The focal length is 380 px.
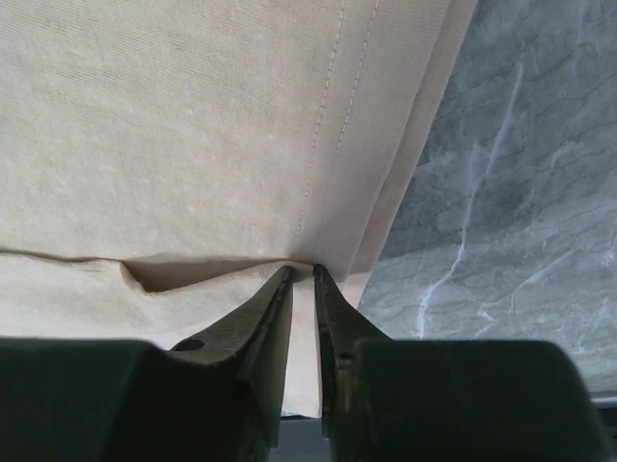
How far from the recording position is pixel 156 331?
18.9 centimetres

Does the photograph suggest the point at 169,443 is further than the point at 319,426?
No

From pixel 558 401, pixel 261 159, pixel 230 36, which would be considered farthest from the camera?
pixel 261 159

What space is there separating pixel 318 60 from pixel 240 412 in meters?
0.080

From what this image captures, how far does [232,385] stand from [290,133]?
0.230 ft

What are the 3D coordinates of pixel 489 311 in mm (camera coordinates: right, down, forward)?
(73, 35, 158)

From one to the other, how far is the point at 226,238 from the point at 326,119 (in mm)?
63

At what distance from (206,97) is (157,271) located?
8.9cm

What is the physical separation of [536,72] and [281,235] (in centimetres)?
9.0

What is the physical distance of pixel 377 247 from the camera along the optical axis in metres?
0.137

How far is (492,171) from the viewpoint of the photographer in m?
0.110

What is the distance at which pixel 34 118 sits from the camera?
4.49 inches

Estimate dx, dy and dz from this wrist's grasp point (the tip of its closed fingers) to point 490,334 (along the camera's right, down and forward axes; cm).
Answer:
(8.4, 2.9, 2.1)

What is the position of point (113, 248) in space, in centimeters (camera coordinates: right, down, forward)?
(-8.4, 0.8, 15.5)

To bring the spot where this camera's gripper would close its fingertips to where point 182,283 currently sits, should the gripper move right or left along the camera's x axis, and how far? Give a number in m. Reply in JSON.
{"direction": "left", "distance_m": 0.053}

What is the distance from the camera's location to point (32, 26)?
95mm

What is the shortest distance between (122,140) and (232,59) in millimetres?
47

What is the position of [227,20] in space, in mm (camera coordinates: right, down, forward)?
(-21, -49, 88)

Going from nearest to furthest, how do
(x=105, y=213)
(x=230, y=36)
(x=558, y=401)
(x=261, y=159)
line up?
(x=558, y=401)
(x=230, y=36)
(x=261, y=159)
(x=105, y=213)

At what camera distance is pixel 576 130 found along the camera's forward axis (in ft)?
0.319

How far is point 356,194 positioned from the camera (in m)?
0.120

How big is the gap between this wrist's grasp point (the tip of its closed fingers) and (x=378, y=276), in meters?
0.030

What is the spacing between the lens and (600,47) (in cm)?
8.3

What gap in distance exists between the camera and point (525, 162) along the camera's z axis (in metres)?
0.106

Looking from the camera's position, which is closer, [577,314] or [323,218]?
[323,218]

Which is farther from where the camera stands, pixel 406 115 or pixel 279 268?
pixel 279 268

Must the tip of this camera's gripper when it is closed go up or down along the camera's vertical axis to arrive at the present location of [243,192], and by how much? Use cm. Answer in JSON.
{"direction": "up", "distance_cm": 3.0}
